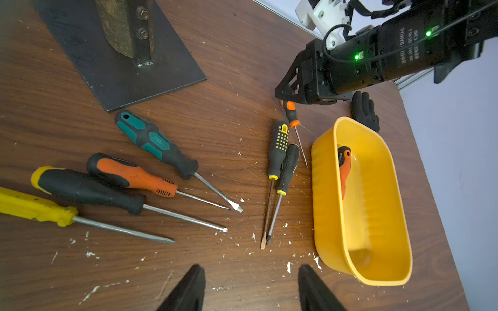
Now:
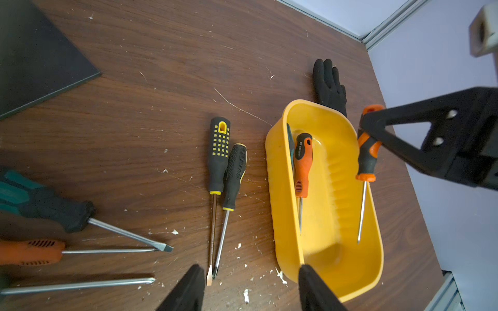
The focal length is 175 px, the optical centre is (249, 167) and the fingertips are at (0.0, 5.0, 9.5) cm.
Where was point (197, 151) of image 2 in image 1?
[261, 144]
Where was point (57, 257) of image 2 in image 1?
[173, 193]
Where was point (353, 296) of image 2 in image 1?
[383, 284]
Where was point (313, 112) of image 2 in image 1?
[355, 129]
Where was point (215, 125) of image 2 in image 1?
[279, 126]
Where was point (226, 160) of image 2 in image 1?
[285, 154]
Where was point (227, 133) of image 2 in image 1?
[287, 133]
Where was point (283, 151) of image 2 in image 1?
[332, 153]
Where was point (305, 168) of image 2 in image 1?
[344, 175]
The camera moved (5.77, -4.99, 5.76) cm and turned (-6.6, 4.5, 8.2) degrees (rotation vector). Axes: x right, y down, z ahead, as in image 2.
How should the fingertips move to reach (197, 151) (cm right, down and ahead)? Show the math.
In image 1: (261, 144)
Lens distortion: small
With the camera's turn undone = (261, 144) rotated by (6.6, -4.5, -8.2) degrees = (242, 123)
Parallax in x = 242 - 197 = 45 px
Pixels from centre = 242 - 249 = -7 px
Depth = (focal length × move right - pixels from centre × move ahead) / parallax = (175 × 5.77 - (-7) × 5.76) / 45 = (1009.75 - (-40.32)) / 45 = 1050.07 / 45 = 23.3 cm
Right of the camera = (x - centre x) × depth / focal length = (197 - 249) × 23.3 / 175 = -6.9 cm
Down from the camera = (y - centre y) × depth / focal length = (151 - 167) × 23.3 / 175 = -2.1 cm
From the fingertips = (right, down, depth) - fingertips = (-6.9, -2.1, 23.3) - (0.0, 5.0, 9.5) = (-6.9, -7.1, 13.8) cm
Would the fingertips close on that exact spot? no
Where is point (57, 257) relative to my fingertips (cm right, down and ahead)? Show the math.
In image 1: (173, 193)
Lens distortion: small
With the camera's turn undone = (173, 193) rotated by (6.6, -4.5, -8.2) degrees = (161, 185)
Parallax in x = 161 - 57 = 104 px
Pixels from centre = 161 - 249 = -88 px
Depth = (focal length × move right - pixels from centre × move ahead) / parallax = (175 × 5.77 - (-88) × 5.76) / 104 = (1009.75 - (-506.88)) / 104 = 1516.63 / 104 = 14.6 cm
Right of the camera ≈ -16.2 cm
Down from the camera ≈ 7.0 cm
From the fingertips = (right, down, depth) - fingertips = (-16.2, 7.0, 14.6) - (0.0, 5.0, 9.5) = (-16.2, 2.0, 5.1) cm
Would the fingertips close on that exact spot? no
